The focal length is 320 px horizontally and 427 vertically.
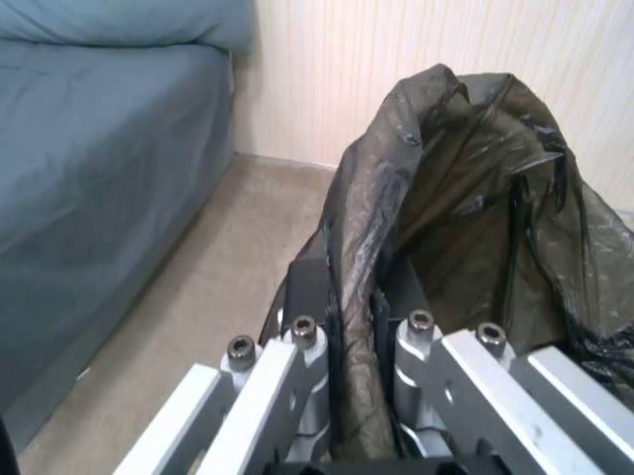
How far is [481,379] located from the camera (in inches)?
2.90

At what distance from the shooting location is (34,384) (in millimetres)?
469

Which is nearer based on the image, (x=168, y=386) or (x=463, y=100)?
(x=463, y=100)

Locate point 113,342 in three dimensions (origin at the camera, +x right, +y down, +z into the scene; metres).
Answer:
(-0.400, 0.150, 0.633)

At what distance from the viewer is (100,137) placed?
0.523 m

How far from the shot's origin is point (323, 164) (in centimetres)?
107.3

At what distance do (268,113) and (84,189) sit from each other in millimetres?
621

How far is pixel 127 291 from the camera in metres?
0.618

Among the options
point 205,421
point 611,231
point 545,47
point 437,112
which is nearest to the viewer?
point 205,421

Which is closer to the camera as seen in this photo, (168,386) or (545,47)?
(168,386)

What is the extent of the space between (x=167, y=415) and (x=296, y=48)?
0.937 m

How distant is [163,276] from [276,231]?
28.6 cm

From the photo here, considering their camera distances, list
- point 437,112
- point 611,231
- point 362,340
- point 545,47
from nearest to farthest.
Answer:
point 362,340 → point 437,112 → point 611,231 → point 545,47

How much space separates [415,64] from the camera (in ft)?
2.830

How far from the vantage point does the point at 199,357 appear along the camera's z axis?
0.624m

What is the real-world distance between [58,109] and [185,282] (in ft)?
1.115

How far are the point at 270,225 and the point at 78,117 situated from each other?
0.456m

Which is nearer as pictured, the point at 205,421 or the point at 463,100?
the point at 205,421

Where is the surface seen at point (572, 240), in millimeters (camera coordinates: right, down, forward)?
(134, 0, 169)

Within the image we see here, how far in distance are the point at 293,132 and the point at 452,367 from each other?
1.004 m

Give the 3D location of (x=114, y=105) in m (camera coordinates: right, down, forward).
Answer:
(-0.367, -0.184, 0.582)

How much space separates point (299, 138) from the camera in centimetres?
104.3

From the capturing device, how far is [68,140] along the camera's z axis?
1.625 ft
